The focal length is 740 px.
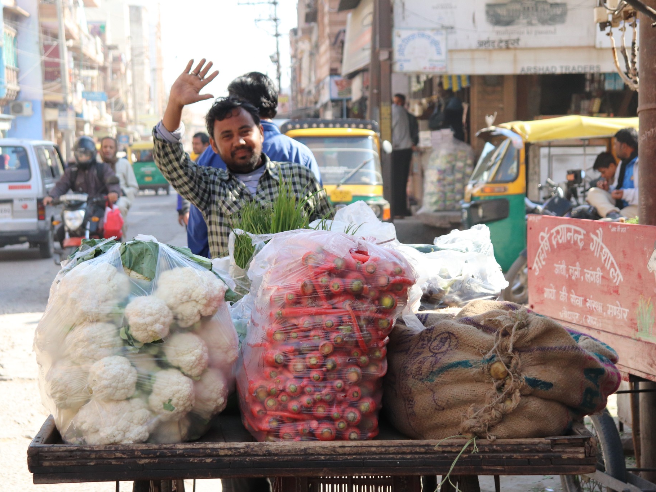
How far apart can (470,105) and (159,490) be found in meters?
14.6

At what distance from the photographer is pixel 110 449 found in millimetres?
1759

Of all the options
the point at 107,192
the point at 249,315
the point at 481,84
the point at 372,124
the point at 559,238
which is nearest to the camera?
the point at 249,315

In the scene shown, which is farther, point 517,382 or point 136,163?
point 136,163

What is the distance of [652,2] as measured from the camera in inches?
140

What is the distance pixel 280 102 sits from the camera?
184ft

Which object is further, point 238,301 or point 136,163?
point 136,163

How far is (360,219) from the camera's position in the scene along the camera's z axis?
2875 millimetres

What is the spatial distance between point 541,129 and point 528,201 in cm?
89

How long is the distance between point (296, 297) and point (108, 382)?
1.65 ft

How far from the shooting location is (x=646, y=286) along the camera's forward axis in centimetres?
314

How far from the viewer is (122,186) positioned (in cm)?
1143

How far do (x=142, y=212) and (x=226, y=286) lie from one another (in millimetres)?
22859

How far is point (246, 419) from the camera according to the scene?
1996 mm

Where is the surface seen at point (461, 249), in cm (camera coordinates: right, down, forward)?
(55, 1, 308)

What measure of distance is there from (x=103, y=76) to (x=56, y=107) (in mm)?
29671

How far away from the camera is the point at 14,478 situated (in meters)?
4.21

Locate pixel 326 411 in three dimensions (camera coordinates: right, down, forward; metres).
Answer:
(0.00, 0.41, 1.86)

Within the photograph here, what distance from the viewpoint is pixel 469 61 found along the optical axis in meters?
13.8

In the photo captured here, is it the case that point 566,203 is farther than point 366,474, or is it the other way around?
point 566,203

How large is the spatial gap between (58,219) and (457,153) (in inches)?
271

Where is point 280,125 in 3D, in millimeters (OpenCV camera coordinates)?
(-779, -1959, 12148)

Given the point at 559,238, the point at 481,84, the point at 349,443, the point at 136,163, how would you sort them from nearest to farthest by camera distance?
the point at 349,443
the point at 559,238
the point at 481,84
the point at 136,163
